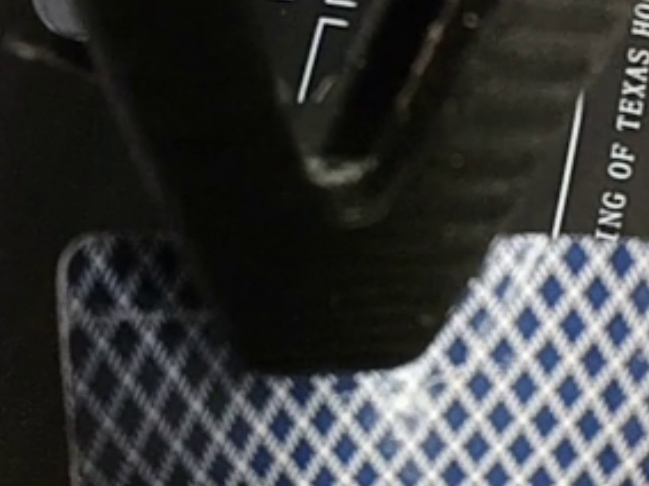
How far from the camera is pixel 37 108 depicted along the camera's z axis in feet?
0.984

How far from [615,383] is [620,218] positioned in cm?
18.9

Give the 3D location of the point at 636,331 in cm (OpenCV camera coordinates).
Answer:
(2.6, 0.8, 6.1)

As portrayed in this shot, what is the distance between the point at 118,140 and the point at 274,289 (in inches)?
9.81

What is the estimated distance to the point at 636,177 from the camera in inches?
9.18

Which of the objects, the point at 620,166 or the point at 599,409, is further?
the point at 620,166

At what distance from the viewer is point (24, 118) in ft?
0.990

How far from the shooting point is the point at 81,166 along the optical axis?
293 mm

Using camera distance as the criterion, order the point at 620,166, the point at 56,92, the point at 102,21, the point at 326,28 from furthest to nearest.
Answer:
the point at 56,92
the point at 326,28
the point at 620,166
the point at 102,21

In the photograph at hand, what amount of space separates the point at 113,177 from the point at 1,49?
0.085 meters

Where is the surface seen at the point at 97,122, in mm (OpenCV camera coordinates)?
(-89, -46, 291)

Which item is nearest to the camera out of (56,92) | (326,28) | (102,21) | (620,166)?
(102,21)

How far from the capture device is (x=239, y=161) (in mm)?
48

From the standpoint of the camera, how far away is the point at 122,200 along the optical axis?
0.940 ft

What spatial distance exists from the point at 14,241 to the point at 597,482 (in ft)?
0.927

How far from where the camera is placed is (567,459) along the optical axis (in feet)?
0.200

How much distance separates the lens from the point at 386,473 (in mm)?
62

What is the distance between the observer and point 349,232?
0.173 ft

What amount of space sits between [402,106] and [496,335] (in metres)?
0.022

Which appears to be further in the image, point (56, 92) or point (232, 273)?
point (56, 92)

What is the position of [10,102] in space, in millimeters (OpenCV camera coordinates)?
(-134, -57, 305)

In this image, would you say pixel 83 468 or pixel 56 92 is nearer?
pixel 83 468

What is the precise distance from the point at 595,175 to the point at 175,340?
204 millimetres
